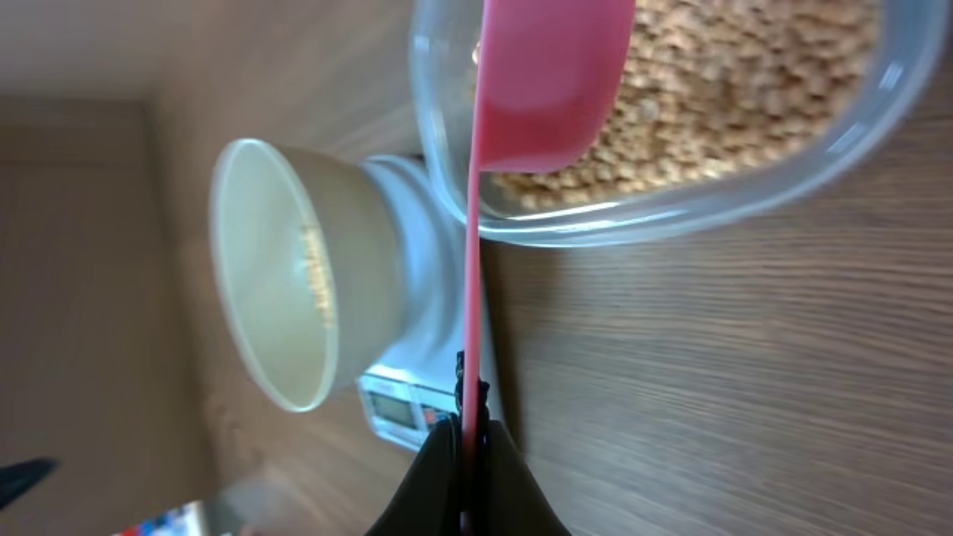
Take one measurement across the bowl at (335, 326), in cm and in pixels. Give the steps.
True size ≈ 13.2 cm
Edges: (287, 148), (331, 392)
Size in pixels = √((331 - 287)² + (392 - 148)²) = 248 px
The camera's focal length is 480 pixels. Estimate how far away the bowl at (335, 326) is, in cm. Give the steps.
Distance from the camera = focal length · true size / size in pixels = 480 · 13.2 / 248 = 25.5 cm
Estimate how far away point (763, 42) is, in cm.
15.4
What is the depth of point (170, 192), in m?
0.857
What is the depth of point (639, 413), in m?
0.239
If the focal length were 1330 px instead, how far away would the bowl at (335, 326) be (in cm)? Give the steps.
Distance from the camera = focal length · true size / size in pixels = 1330 · 13.2 / 248 = 70.8 cm
